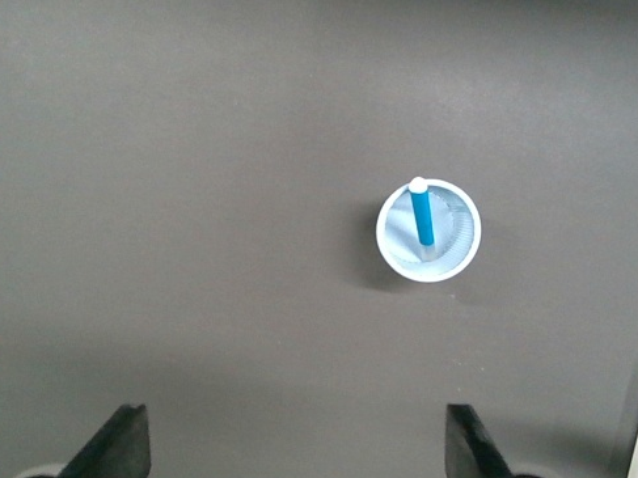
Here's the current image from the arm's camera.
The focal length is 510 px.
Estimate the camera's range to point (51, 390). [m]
0.572 m

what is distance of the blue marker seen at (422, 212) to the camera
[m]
0.440 m

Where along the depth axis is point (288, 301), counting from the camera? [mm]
548 mm

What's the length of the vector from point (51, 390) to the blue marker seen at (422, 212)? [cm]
45.9 cm

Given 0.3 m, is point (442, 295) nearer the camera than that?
no

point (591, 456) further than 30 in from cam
no

